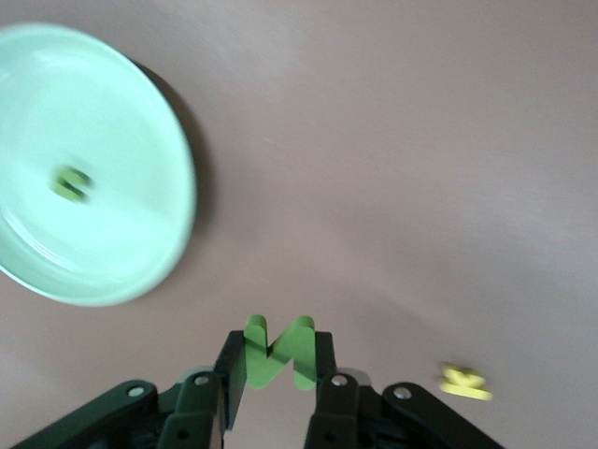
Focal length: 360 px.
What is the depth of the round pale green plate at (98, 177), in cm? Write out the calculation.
Physical size: about 19.1 cm
Edges: (97, 40), (97, 305)
Size in the image = 305 - 40 = 265 px
Depth = focal length * physical size / size in the image = 360 * 19.1 / 265 = 25.9 cm
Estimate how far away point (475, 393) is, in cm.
28.4
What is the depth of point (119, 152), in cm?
27.3
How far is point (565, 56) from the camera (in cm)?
22.7
